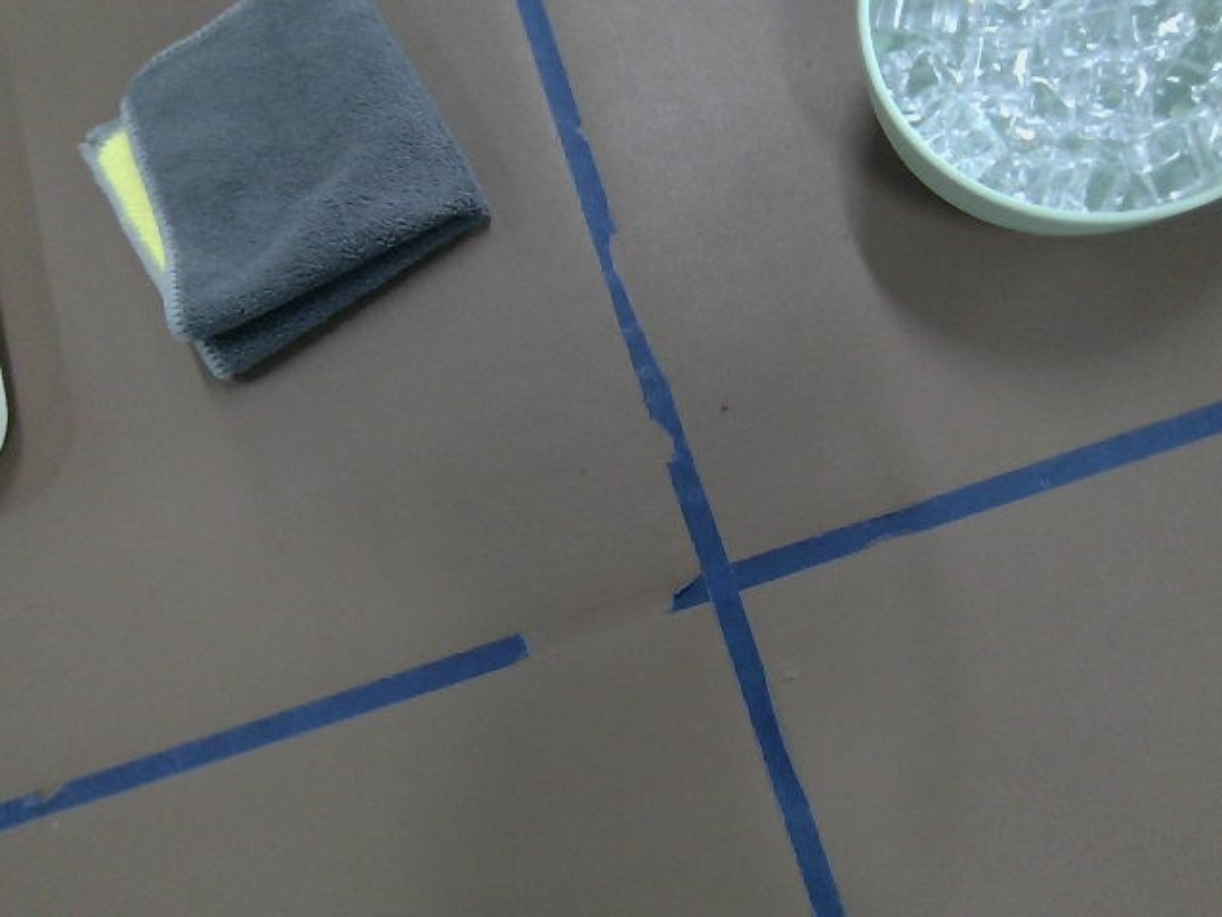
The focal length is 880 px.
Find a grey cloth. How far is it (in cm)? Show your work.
Location: (298, 180)
Edges: (138, 254), (417, 76)
Apparent size = sqrt((417 - 138)^2 + (254 - 76)^2) = 331 px
Physical size ≈ 12.8 cm
Distance = focal length * physical size / apparent size = 880 * 12.8 / 331 = 34.0 cm
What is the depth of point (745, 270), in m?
0.318
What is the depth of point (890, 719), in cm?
29.4
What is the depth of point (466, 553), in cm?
32.0
